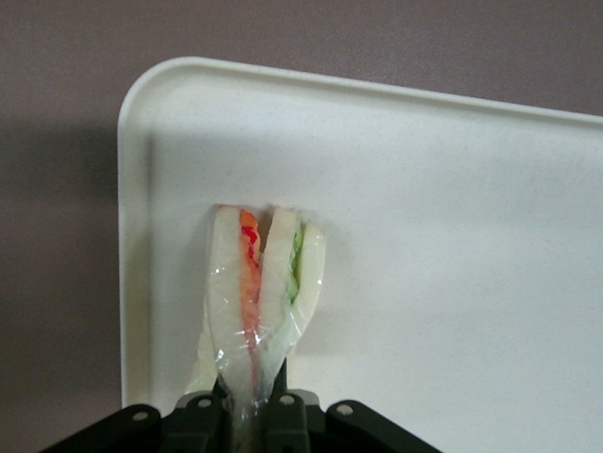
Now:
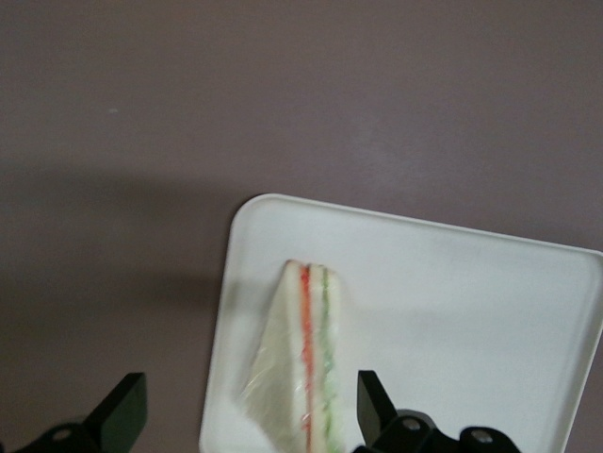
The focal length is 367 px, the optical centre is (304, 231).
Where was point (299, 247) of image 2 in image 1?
[252, 164]
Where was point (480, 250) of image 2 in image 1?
[585, 157]
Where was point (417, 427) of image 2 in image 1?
on the gripper
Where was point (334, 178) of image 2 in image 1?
[311, 24]
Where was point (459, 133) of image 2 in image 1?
out of view
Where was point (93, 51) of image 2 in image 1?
out of view
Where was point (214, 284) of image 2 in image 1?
[106, 238]
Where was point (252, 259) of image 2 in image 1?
[167, 188]
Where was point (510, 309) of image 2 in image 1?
out of view
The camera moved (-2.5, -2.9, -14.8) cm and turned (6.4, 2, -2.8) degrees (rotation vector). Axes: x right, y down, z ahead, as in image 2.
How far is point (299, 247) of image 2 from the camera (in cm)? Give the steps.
Match in image 1: (252, 164)
Lens distortion: small
Without the rotation = (252, 164) rotated by (-6.4, -2, 2.8) degrees = (242, 203)
Disparity in x = 242 - 299 = -57 px
Pixels from centre = 242 - 304 = -62 px
Depth = (focal length · move right - pixels from centre · move ahead) / disparity = (367 · (-2.5) - (-62) · (-14.8)) / (-57) = (-917.5 - 917.6) / (-57) = -1835.1 / (-57) = 32.2 cm
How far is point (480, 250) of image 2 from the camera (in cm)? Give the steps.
Match in image 1: (585, 157)
Lens distortion: small
Without the rotation = (585, 157) rotated by (-6.4, -2, 2.8) degrees = (564, 213)
Disparity in x = 564 - 480 = 84 px
Pixels from centre = 564 - 304 = 260 px
Depth = (focal length · move right - pixels from centre · move ahead) / disparity = (367 · (-2.5) - 260 · (-14.8)) / 84 = (-917.5 - (-3848)) / 84 = 2930.5 / 84 = 34.9 cm
